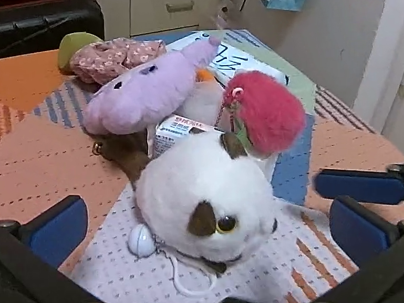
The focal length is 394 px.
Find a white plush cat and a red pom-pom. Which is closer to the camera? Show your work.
White plush cat: pixel (206, 199), depth ~ 18.6 cm
Red pom-pom: pixel (266, 112), depth ~ 23.7 cm
Compare the depths: 18.6 < 23.7
Closer to the camera: white plush cat
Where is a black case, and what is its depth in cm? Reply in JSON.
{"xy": [35, 25], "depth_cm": 83.5}
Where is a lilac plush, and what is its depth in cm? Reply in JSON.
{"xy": [143, 94], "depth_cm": 25.0}
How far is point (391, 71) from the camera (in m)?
0.881
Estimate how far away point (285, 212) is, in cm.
26.6
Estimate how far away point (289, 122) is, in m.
0.241
